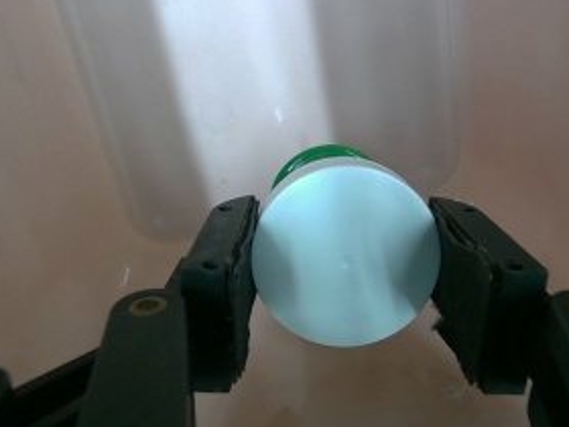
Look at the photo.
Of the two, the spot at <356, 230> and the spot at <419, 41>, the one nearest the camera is the spot at <356, 230>.
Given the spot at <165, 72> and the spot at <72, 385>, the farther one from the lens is the spot at <165, 72>.
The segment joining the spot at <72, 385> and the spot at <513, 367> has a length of 7.0 cm.
